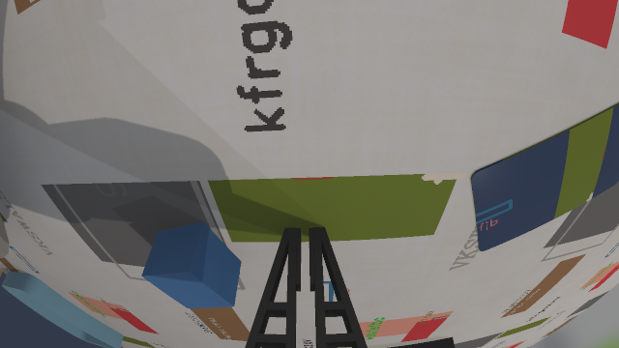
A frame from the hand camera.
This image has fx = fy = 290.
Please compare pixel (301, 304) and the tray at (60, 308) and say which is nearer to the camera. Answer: pixel (301, 304)
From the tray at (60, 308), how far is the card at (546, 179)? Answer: 357 mm
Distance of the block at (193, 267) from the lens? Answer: 84 mm
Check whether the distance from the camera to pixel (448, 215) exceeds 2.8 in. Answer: yep
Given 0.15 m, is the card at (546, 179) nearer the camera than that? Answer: yep
